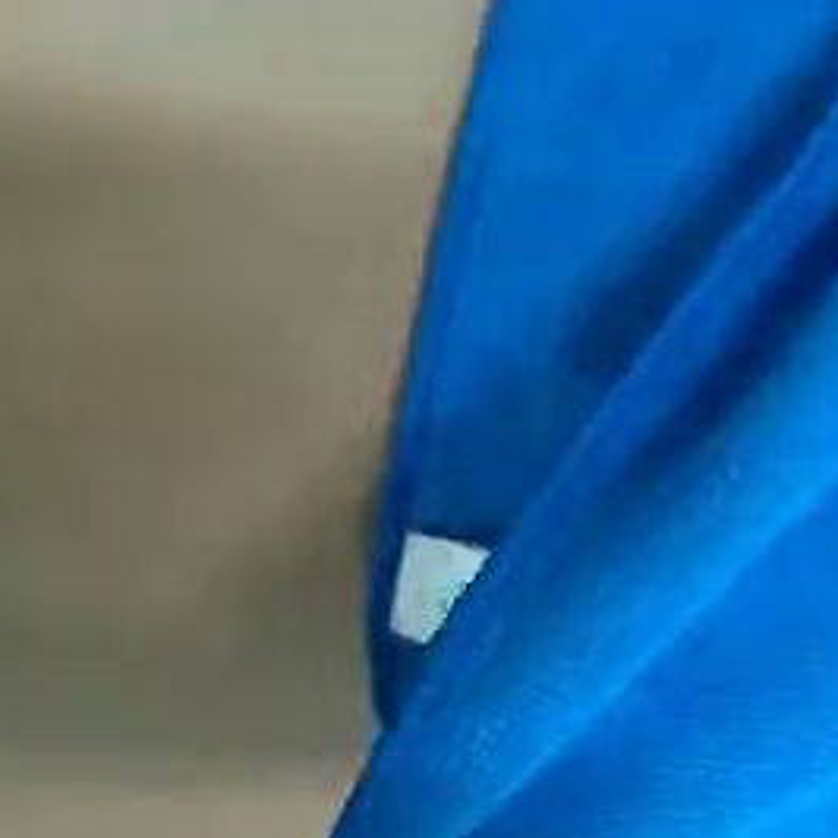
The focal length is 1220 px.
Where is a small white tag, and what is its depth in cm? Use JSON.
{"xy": [439, 565], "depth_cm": 23.4}
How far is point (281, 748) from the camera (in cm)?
25.4
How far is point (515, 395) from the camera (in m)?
0.220
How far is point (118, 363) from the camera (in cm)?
21.2
